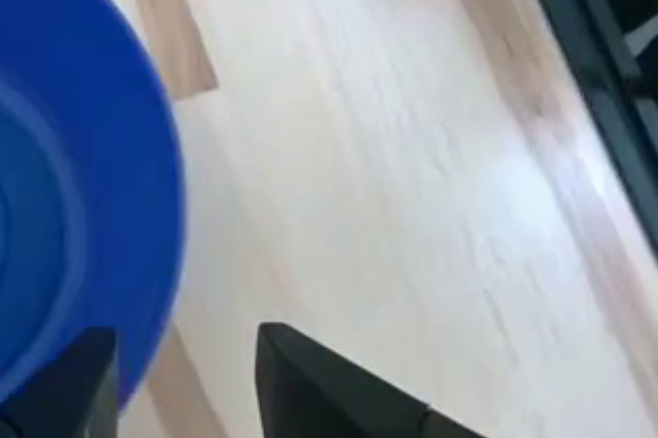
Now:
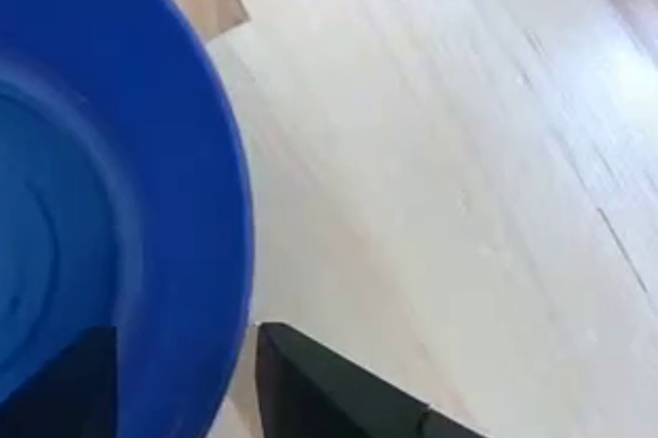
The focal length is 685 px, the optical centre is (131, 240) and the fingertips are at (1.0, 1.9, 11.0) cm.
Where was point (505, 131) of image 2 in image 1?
[418, 215]
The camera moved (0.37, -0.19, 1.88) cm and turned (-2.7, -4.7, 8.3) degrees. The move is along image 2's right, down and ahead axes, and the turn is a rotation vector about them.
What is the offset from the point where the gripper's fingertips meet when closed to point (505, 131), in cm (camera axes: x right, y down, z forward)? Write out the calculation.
Same point in image 1: (418, 215)
Lens distortion: small
Without the rotation = (418, 215) rotated by (2.7, 4.7, -8.3) degrees = (478, 134)
Parallax in x = 478 − 505 = -27 px
Pixels from centre = 478 − 131 = 347 px
Depth = (focal length × move right − pixels from centre × move ahead) / parallax = (685 × 0.37 − 347 × 1.88) / (-27) = (253.45 − 652.36) / (-27) = -398.91 / (-27) = 14.8 cm
Right of the camera = (x − centre x) × depth / focal length = (505 − 131) × 14.8 / 685 = 8.1 cm
Down from the camera = (y − centre y) × depth / focal length = (131 − 240) × 14.8 / 685 = -2.4 cm
From the fingertips = (right, down, depth) − fingertips = (8.1, -2.4, 14.8) − (1.0, 1.9, 11.0) = (7.1, -4.3, 3.8) cm
Is that point where the fingertips would close? no
